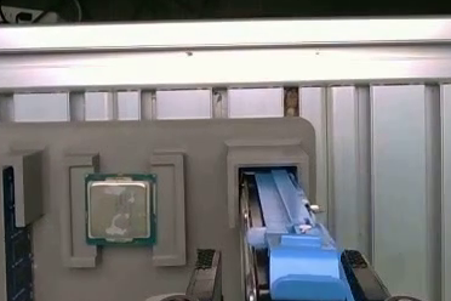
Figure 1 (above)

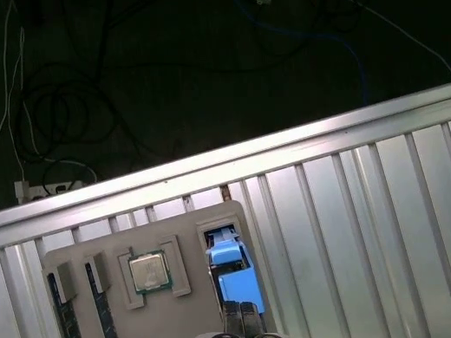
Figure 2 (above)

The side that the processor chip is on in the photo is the left.
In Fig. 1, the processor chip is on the left.
